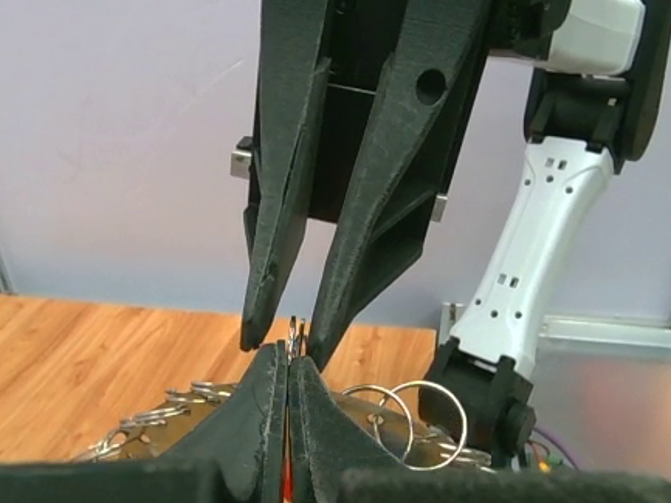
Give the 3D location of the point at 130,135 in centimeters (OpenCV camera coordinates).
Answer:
(-28.0, -15.9, 81.9)

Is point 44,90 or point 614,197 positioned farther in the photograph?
point 44,90

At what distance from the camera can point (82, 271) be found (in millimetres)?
939

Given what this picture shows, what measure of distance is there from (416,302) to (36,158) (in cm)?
58.8

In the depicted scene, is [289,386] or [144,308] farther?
[144,308]

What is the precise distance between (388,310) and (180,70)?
1.402 feet

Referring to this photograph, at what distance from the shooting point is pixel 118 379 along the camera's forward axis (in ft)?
2.348

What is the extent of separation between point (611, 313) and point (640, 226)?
0.121 meters

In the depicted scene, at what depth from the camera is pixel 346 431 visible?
0.301 ft

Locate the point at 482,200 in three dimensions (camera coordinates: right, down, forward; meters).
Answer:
(0.182, -0.063, 0.778)

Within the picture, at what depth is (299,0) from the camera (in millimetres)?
167

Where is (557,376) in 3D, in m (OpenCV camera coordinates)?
(0.253, 0.144, 0.704)

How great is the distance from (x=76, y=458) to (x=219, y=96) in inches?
18.25

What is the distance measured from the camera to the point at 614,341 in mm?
761

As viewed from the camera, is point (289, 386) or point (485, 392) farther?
point (485, 392)

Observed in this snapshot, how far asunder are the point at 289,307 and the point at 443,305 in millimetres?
219

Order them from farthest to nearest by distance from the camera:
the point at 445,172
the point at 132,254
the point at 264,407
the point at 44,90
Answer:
the point at 132,254 > the point at 44,90 > the point at 445,172 > the point at 264,407

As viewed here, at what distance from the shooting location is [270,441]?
0.087 metres

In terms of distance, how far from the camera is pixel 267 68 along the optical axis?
0.553ft

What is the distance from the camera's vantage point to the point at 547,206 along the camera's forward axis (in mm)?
498

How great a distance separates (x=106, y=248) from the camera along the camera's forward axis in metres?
0.911

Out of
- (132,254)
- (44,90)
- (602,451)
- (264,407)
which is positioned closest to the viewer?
(264,407)

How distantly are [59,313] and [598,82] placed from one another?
0.745m
